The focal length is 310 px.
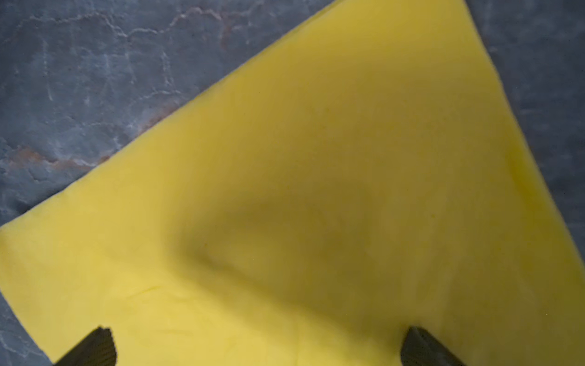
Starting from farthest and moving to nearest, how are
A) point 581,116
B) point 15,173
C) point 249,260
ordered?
point 15,173 > point 249,260 > point 581,116

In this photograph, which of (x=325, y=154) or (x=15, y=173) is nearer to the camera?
(x=325, y=154)

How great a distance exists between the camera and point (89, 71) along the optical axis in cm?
11.0

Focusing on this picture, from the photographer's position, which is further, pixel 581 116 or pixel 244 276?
pixel 244 276

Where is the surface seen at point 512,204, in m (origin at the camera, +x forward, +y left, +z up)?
(0.087, -0.056, -0.005)

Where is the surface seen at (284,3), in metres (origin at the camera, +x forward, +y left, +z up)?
(0.090, 0.003, 0.050)

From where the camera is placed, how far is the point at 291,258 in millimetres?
105

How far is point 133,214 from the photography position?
11.6 cm

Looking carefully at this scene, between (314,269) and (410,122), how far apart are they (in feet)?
0.17

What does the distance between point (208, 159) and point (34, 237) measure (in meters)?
0.10

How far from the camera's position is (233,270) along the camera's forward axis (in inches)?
4.36

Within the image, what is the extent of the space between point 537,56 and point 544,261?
0.05m

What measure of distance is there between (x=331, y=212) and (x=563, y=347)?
0.07 meters

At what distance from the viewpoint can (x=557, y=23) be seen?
7.8cm

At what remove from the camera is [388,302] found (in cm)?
10.0

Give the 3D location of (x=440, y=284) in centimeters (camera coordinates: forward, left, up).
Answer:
(9.5, -4.1, -2.7)

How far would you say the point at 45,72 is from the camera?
0.376 feet

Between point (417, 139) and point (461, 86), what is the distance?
0.02 metres

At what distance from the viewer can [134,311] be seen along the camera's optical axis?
4.93 inches

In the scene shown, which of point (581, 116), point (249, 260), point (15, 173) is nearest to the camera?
point (581, 116)

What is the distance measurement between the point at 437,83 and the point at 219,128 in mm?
64

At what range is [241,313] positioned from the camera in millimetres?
114

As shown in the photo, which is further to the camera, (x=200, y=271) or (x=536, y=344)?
(x=200, y=271)
